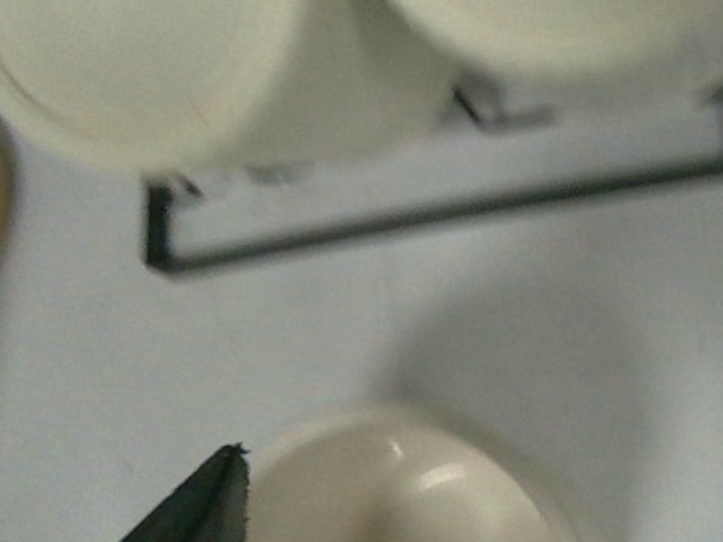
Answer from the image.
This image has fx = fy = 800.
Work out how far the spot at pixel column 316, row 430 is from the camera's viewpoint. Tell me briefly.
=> 7.2 inches.
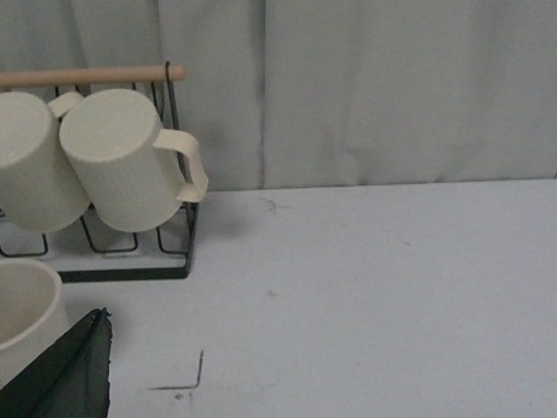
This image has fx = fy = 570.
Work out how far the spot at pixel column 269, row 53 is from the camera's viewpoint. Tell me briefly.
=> 20.2 inches.
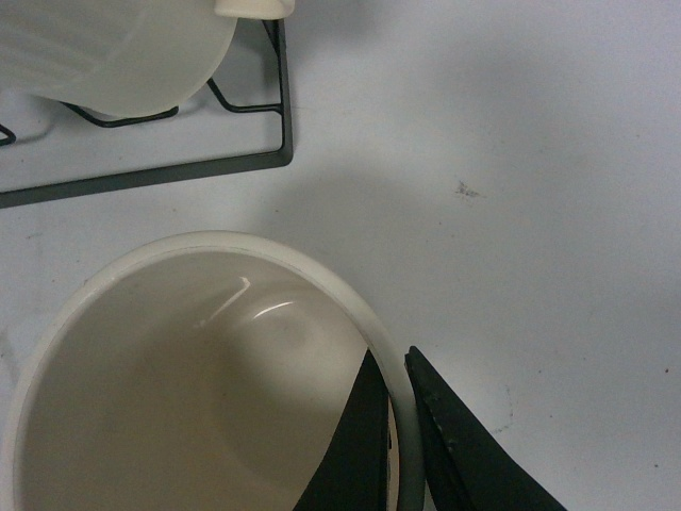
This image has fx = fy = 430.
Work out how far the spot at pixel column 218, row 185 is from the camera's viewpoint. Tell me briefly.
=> 7.8 inches.
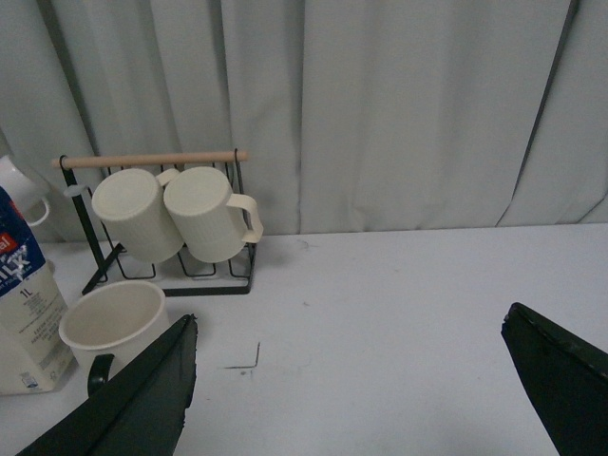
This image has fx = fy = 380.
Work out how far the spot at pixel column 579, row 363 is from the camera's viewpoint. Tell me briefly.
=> 2.9 inches.
